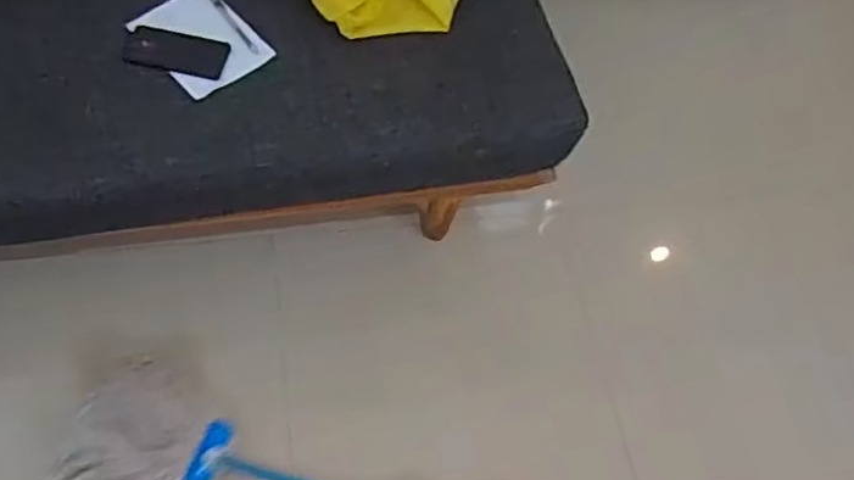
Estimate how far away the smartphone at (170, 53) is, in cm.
118.0
